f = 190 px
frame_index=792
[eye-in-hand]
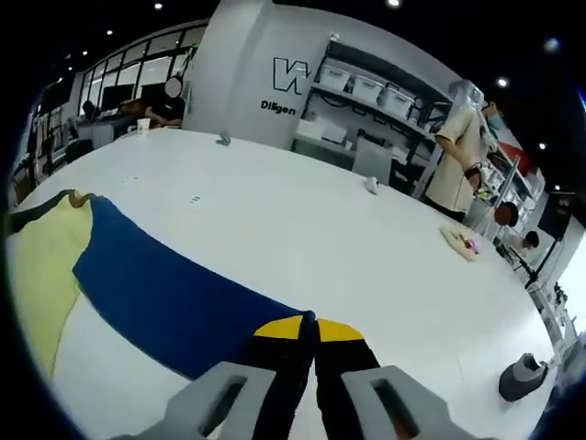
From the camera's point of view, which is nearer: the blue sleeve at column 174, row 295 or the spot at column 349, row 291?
The blue sleeve at column 174, row 295.
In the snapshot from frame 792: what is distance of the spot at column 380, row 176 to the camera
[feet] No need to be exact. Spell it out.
Five feet.
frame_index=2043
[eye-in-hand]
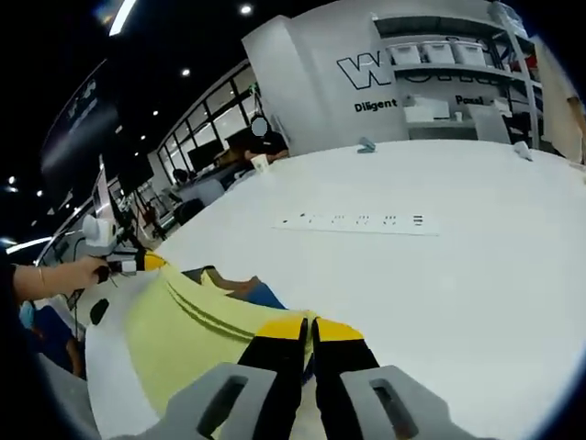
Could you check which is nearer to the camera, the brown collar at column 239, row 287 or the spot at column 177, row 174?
The brown collar at column 239, row 287.
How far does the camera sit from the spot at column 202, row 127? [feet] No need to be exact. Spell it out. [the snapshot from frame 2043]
Thirteen feet.
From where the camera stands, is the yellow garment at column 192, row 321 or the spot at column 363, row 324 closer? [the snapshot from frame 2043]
The spot at column 363, row 324.
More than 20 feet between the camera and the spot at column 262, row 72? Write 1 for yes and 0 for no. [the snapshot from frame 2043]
0
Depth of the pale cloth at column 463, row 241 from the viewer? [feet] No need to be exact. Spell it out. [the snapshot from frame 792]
Two feet.
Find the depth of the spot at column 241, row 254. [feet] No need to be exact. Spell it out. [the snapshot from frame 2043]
One foot.
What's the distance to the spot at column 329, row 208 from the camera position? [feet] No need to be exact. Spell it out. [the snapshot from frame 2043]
One foot.
